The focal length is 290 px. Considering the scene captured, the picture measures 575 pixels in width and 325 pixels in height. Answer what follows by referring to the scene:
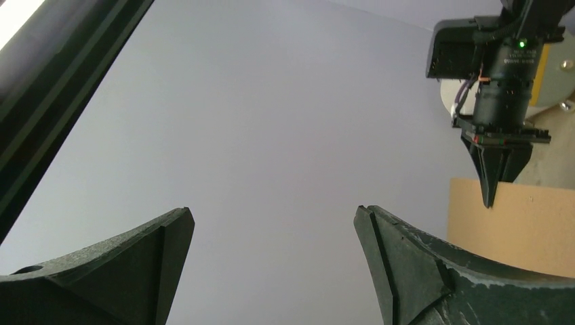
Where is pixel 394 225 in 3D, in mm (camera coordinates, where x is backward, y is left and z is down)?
(-115, -40, 24)

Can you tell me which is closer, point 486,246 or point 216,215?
point 486,246

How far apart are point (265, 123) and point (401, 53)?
1.543 ft

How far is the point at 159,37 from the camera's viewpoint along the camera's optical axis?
0.79 meters

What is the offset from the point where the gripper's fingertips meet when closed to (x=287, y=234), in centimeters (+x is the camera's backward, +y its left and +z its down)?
(-52.9, 0.3, 13.6)

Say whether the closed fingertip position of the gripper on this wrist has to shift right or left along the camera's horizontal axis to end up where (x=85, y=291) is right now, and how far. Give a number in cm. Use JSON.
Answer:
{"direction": "left", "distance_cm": 4.4}

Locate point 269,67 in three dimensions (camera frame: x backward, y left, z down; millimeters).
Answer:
(-805, 62, -271)

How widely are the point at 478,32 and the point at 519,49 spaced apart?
1.92 inches

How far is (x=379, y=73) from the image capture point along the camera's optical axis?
0.84m

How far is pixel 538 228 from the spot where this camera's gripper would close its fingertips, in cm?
27.9

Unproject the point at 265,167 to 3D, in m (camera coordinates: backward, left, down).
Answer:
(-0.718, 0.065, 0.005)

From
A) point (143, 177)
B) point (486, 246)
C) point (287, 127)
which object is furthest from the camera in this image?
point (287, 127)

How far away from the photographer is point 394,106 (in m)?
0.81

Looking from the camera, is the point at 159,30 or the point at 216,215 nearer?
the point at 216,215

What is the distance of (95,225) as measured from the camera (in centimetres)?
62.6

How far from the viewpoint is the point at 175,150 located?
70.1cm

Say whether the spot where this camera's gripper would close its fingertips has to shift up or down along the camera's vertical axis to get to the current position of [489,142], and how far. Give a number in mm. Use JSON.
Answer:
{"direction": "up", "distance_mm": 52}

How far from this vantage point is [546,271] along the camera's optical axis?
26.2 centimetres

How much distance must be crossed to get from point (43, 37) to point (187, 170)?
0.64m

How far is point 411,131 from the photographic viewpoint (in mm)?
798

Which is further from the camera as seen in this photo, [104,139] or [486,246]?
[104,139]

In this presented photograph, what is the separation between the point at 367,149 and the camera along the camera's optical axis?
2.520 feet

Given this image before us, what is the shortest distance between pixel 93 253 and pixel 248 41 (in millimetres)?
828

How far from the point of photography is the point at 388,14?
2.972 ft

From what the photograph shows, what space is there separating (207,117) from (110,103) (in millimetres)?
239

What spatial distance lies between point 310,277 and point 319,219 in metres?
0.13

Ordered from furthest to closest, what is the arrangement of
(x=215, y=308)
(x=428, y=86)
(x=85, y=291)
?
1. (x=428, y=86)
2. (x=215, y=308)
3. (x=85, y=291)
